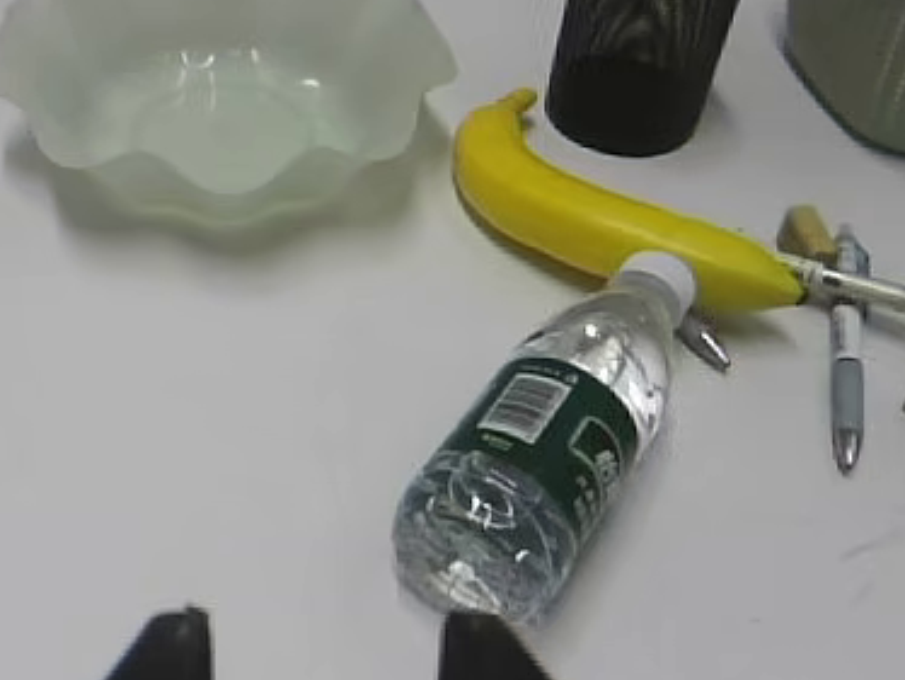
(1) Width across the bottle, please.
Solution: 5 cm
(2) From the camera, how far is the bottle?
Solution: 36 cm
